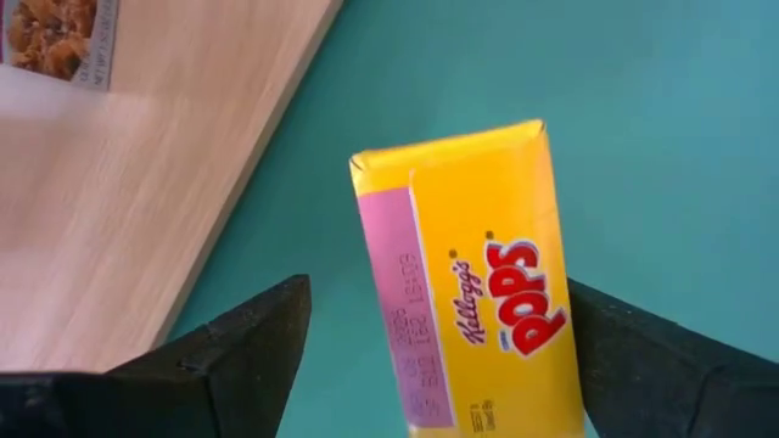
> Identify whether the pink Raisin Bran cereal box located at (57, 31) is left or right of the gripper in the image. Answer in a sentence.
The pink Raisin Bran cereal box located at (57, 31) is positioned to the gripper's left.
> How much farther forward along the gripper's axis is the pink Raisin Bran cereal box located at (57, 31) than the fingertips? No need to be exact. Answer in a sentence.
Projected onto the approach axis, the distance from the fingertips to the pink Raisin Bran cereal box located at (57, 31) comes to 2 inches.
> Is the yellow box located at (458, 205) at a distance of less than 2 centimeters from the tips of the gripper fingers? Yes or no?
No.
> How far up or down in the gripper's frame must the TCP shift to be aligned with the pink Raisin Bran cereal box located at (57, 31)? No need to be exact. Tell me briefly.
It's 3 inches up.
